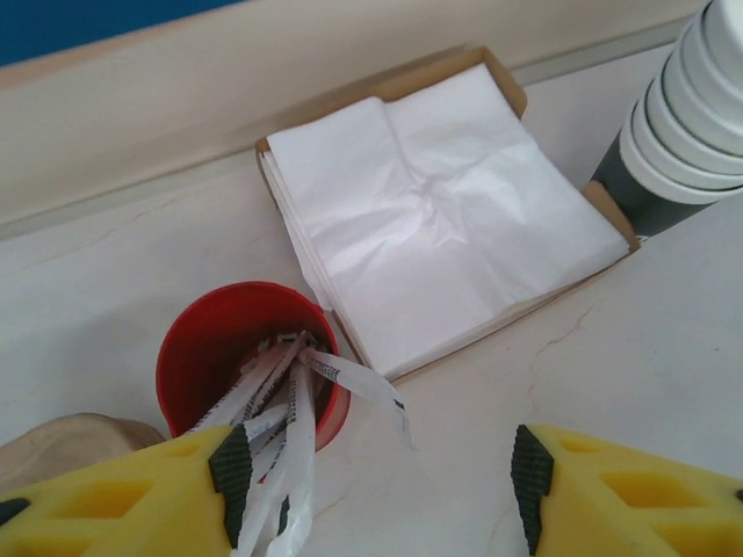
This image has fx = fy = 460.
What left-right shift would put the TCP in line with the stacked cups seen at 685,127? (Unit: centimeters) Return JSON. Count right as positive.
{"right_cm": 16.5}
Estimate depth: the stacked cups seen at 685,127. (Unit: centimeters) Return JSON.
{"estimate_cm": 24.2}
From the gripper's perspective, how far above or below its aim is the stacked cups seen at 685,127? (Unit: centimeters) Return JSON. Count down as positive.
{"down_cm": -4.0}
